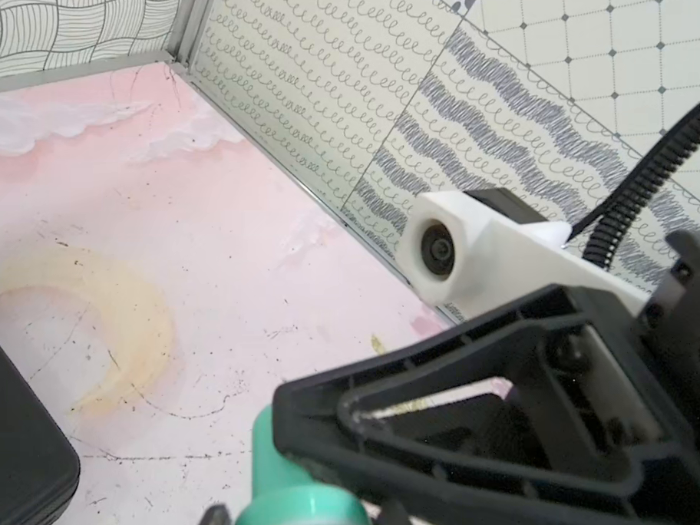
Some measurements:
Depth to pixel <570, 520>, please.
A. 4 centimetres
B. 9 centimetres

B.

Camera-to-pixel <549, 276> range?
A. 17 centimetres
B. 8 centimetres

A.

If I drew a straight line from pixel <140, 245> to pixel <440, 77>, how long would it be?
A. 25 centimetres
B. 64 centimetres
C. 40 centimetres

C.

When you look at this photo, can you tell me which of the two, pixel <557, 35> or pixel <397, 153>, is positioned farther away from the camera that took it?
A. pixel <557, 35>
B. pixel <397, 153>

B.

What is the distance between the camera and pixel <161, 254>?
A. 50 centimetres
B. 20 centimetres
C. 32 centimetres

A.

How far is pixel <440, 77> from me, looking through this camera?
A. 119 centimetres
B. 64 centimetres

B.

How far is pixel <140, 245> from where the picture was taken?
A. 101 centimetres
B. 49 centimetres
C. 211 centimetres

B.

